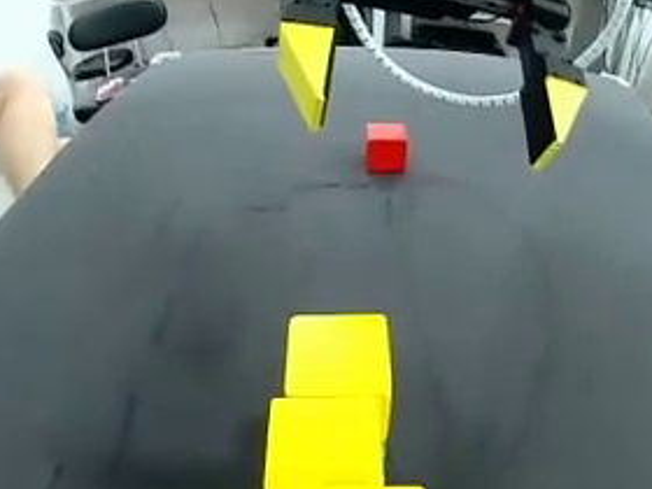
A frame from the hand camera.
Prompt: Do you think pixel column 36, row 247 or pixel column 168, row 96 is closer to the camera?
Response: pixel column 36, row 247

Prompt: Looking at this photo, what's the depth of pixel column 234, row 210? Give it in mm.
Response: 359

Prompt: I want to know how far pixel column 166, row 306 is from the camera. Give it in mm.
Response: 287

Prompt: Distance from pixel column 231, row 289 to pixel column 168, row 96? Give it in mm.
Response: 360

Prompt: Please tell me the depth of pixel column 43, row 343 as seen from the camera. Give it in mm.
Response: 268

